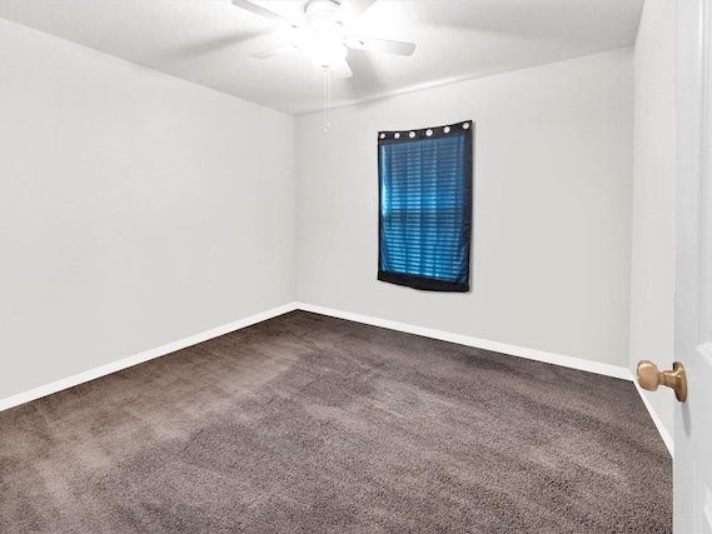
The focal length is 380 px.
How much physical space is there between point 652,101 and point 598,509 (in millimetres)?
2070

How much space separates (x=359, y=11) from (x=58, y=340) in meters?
2.89

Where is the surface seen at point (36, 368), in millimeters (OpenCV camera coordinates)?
(-2144, 683, 2651)

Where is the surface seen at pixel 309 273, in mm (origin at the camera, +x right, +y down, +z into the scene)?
(-558, 76, 4665)

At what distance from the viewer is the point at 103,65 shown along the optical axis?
2.88 m

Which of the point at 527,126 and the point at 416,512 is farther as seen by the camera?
the point at 527,126

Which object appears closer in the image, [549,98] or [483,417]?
[483,417]

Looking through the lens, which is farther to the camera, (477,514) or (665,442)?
(665,442)

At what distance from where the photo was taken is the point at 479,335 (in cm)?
341

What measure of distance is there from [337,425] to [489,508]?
94 cm

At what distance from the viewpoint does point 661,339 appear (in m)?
1.87

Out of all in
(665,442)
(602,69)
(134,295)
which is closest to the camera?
(665,442)

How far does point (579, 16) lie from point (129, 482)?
348cm

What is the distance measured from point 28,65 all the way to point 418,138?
2908 mm

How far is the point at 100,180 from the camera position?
292 centimetres

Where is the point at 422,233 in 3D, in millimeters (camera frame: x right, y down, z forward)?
(653, -330, 3680)

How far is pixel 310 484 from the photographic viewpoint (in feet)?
5.69

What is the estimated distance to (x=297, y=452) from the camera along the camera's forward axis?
1974mm

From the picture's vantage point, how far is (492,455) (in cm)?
190

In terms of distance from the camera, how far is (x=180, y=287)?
3.53 m

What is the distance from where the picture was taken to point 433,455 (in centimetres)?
191

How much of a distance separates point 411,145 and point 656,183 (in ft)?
7.01

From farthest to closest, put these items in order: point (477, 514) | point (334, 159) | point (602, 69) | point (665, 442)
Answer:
point (334, 159)
point (602, 69)
point (665, 442)
point (477, 514)
